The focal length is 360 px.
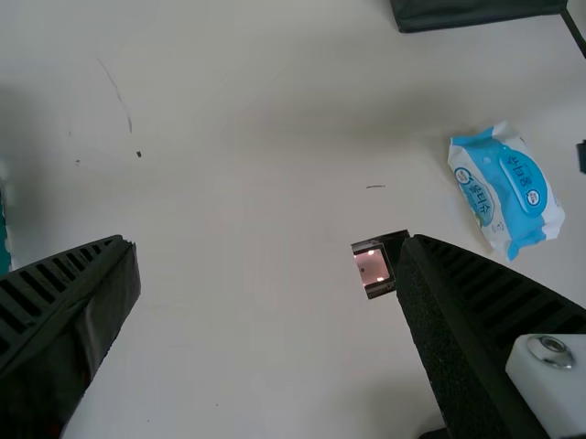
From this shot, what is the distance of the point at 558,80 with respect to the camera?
1.643ft

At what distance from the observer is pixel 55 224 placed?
0.334m

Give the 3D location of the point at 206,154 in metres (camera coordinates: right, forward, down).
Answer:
(-0.092, 0.379, -0.063)

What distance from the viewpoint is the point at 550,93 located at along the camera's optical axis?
19.36 inches

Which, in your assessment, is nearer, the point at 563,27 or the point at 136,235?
the point at 136,235

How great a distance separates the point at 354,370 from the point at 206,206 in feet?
0.722

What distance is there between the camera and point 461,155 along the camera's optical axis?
0.392 meters

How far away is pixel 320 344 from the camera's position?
0.349 meters

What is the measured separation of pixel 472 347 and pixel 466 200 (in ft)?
1.287

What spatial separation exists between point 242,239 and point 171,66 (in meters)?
0.212

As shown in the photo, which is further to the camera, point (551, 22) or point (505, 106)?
point (551, 22)

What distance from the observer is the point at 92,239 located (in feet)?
1.106

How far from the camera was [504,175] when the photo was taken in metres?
0.367

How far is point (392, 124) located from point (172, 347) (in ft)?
1.125

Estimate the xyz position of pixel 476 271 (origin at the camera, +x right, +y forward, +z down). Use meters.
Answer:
(0.048, 0.094, 0.015)

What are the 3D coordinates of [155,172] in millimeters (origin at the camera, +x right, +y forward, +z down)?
(-141, 364, -42)

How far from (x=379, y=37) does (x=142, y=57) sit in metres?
0.295

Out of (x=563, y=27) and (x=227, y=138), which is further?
(x=563, y=27)

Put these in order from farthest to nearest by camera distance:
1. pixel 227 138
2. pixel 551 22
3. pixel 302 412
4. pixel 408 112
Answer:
pixel 551 22 > pixel 408 112 > pixel 227 138 > pixel 302 412

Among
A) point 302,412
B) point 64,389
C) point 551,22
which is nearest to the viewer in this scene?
point 64,389

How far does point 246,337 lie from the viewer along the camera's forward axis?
33.9 centimetres

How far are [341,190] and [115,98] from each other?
0.856 feet

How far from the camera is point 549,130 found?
474mm
